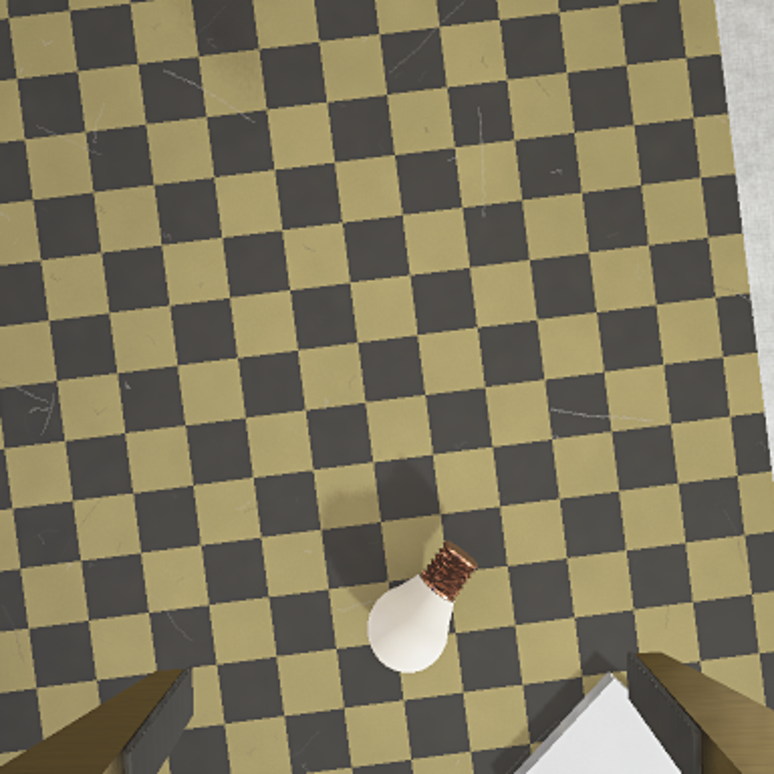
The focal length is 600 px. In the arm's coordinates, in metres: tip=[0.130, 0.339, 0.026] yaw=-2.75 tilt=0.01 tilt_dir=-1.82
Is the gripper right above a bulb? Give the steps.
Bulb: at (420, 611)
Going straight down, the gripper lands at: (404, 539)
Error right in the image: about 0.004 m
Error up in the image: about -0.017 m
Image right, in the arm's axes = (cos(yaw), sin(yaw)) = (cos(-2.75), sin(-2.75)) = (-0.924, -0.382)
Image up, in the arm's axes = (-sin(yaw), cos(yaw)) = (0.382, -0.924)
Move = error right * image right + error up * image up = 0.004 * (-0.924, -0.382) + (-0.017) * (0.382, -0.924) = (-0.010, 0.014) m
Goal = tip + move = (0.130, 0.339) + (-0.010, 0.014) = (0.120, 0.353) m
Length of the move = sqrt((-0.010)^2 + 0.014^2) = 0.017 m
Lined up (within 0.02 m)? 0.017 < 0.02, so yes
